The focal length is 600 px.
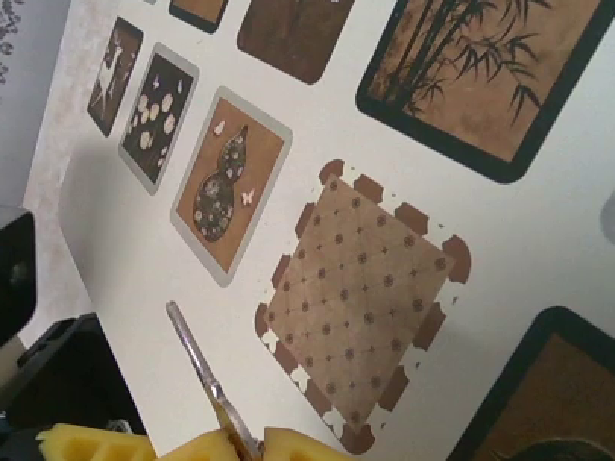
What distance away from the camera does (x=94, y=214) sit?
0.637 feet

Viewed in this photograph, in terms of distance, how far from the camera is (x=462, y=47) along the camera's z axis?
91mm

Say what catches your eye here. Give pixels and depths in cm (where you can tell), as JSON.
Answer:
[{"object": "beige box", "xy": [544, 220], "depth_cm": 7.7}, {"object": "thin silver key", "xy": [207, 370]}]

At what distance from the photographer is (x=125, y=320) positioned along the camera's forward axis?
0.550 feet

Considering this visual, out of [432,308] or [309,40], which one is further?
[309,40]

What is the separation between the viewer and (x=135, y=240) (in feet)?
0.55

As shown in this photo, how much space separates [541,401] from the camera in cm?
7.4

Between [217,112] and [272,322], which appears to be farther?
[217,112]

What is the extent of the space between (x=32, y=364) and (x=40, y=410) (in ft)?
0.07

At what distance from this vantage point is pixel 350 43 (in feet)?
0.36

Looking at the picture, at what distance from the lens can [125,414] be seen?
0.774 feet

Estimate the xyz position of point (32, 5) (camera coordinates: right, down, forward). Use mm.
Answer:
(-316, -260, 658)

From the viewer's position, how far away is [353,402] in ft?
0.31

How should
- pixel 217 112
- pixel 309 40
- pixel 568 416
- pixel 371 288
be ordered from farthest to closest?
pixel 217 112, pixel 309 40, pixel 371 288, pixel 568 416

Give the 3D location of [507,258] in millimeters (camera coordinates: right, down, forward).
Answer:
(25, 4, 79)

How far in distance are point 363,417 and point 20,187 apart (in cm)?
68.9
